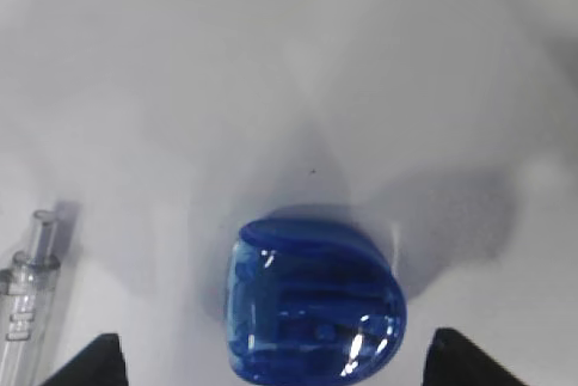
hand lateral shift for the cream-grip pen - Left: 5.8 cm.
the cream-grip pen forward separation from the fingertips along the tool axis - 2.2 cm.
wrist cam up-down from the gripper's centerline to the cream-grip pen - Up: 0.2 cm.
